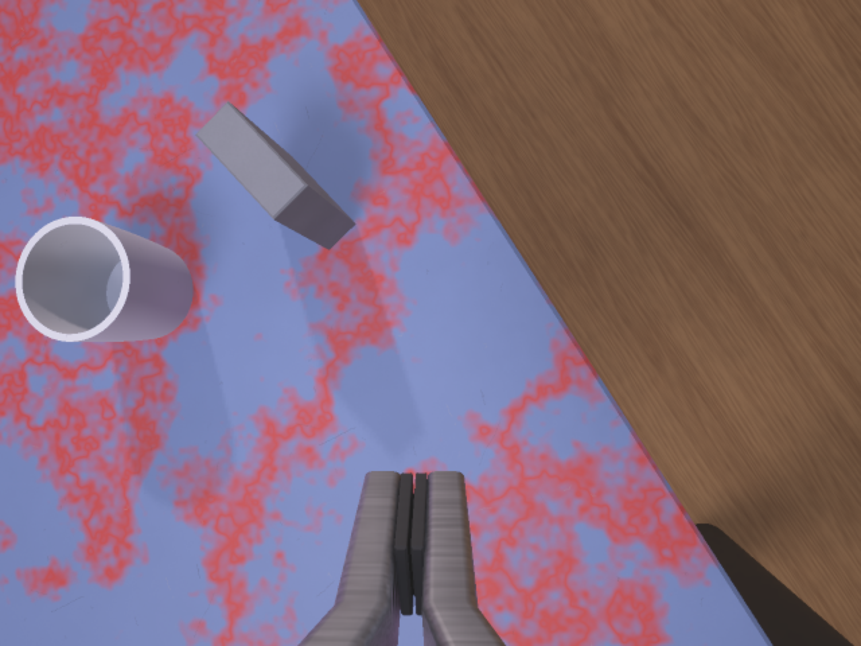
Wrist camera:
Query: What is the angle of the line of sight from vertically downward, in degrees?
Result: 9°
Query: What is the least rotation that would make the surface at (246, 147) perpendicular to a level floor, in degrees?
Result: 90°
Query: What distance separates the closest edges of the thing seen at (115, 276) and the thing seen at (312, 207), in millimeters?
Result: 54 mm
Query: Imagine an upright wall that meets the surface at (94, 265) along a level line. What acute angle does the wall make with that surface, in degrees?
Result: 4°
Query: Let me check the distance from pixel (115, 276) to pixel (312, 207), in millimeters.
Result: 128 mm
